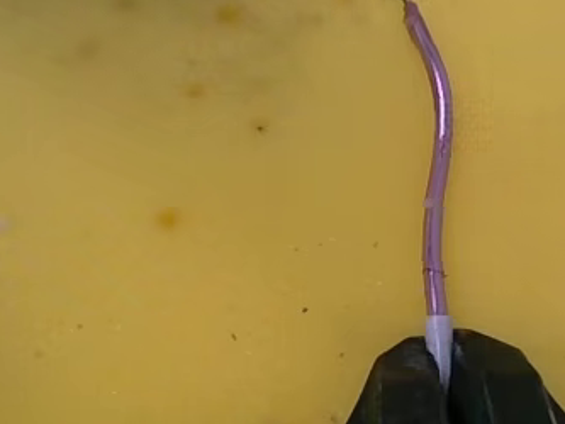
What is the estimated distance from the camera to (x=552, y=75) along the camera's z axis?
0.127 metres

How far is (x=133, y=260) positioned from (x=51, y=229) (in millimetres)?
16

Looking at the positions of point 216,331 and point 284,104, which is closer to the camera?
point 216,331

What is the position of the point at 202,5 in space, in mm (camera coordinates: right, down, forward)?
(-16, -42, 143)

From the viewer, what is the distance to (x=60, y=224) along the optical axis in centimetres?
12.0

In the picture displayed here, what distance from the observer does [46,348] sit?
0.108 meters

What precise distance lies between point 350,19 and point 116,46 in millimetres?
47

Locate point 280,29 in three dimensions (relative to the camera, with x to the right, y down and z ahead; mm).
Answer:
(0, -36, 138)

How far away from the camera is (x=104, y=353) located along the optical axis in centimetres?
10.7

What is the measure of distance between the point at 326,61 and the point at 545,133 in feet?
0.146

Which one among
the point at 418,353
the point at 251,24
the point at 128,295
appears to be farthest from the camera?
the point at 251,24

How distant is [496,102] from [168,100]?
6.2 cm

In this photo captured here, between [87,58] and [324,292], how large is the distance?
0.068m

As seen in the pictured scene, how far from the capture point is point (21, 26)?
0.473 feet

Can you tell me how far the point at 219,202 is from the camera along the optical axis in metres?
0.119

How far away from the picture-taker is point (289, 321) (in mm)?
107

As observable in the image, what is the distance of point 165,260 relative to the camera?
0.375ft

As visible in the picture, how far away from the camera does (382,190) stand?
0.117 meters

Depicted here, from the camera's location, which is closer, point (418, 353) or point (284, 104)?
point (418, 353)

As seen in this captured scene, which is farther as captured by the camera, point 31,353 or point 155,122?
point 155,122

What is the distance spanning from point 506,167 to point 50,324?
8.3cm

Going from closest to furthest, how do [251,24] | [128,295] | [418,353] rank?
[418,353] < [128,295] < [251,24]

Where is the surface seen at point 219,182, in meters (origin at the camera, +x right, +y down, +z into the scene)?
(-0.011, -0.005, 0.121)
